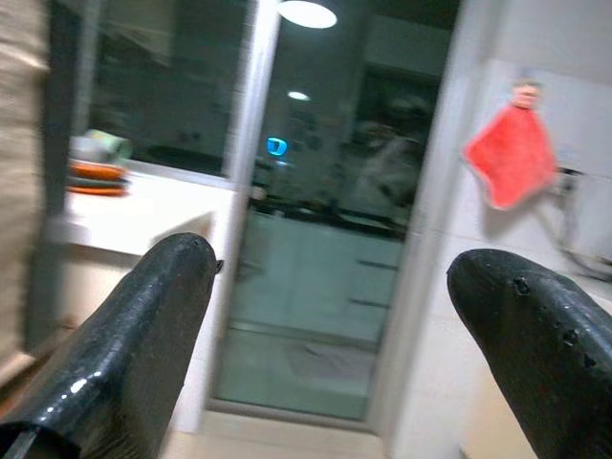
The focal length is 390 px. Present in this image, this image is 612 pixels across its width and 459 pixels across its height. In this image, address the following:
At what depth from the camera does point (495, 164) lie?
952 millimetres

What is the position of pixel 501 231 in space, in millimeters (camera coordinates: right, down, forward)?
(514, 16, 1002)

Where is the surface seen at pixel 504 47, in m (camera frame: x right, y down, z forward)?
(0.491, -0.438, 0.940)

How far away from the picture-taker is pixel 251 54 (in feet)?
3.46

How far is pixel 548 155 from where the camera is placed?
92.3cm

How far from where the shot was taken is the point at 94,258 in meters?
0.61

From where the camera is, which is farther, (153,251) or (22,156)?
(22,156)

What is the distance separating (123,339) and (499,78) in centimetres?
109.8

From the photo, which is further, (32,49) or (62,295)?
(62,295)

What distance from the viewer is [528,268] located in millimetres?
77

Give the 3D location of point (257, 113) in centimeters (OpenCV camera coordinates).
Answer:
(-13.3, -31.8, 109.0)

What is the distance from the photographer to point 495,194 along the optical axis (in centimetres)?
94.9

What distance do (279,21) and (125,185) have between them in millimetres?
616

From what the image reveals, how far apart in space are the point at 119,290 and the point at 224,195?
105.2 centimetres

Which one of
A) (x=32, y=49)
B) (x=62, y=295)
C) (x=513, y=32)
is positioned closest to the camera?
(x=32, y=49)

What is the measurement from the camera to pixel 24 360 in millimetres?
442

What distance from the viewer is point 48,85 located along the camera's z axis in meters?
0.40

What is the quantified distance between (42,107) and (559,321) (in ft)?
1.58

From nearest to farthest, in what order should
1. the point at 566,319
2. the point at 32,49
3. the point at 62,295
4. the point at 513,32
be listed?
the point at 566,319 < the point at 32,49 < the point at 62,295 < the point at 513,32

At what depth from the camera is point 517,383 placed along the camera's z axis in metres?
0.08

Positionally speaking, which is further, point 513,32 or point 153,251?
point 513,32

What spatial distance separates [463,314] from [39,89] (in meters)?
0.46

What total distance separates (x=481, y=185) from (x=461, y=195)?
2.19 inches
